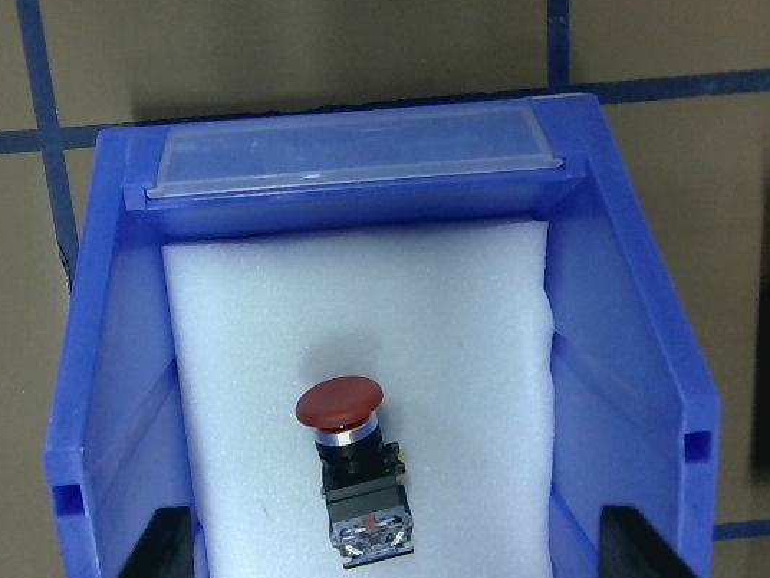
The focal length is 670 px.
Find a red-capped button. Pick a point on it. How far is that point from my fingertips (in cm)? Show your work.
Where the fingertips would meet: pixel (401, 519), depth ≈ 16.0 cm
Red-capped button: pixel (341, 403), depth ≈ 27.9 cm
Forward = object depth − fingertip depth = 27.9 − 16.0 = 11.9 cm
Right of the fingertips ≈ -1.6 cm
Down from the fingertips ≈ -0.6 cm
Distance = √(forward² + right² + down²) = √(11.9² + (-1.6)² + (-0.6)²) = 12.0 cm
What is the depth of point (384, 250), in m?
0.294
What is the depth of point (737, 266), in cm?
33.5
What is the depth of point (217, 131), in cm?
26.4
